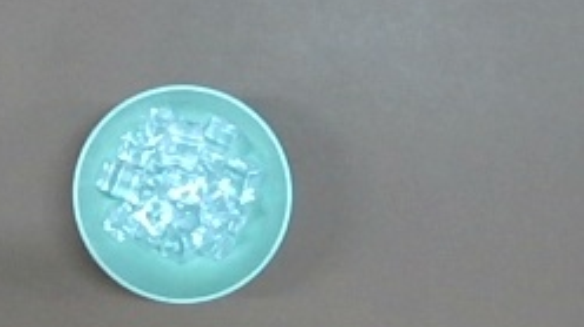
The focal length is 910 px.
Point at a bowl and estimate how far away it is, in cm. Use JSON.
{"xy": [274, 238], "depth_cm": 57.5}
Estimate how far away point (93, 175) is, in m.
0.575
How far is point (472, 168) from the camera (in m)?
0.613
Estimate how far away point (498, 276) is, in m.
0.624
